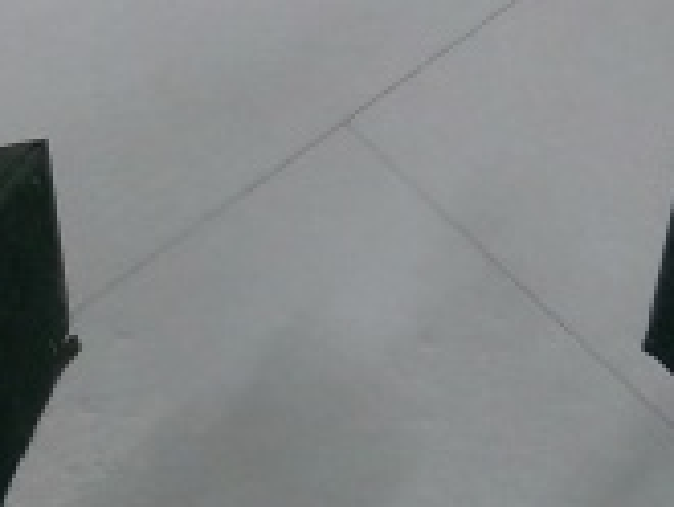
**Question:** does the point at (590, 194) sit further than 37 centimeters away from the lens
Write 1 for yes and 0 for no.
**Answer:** 0

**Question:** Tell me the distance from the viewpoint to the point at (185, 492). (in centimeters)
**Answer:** 12.7 centimeters

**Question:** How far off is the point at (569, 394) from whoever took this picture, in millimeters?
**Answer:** 136 millimeters

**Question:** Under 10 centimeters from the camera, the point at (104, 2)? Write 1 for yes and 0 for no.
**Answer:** 0

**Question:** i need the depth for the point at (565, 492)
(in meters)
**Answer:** 0.129 meters

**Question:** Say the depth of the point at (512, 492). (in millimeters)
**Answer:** 128 millimeters

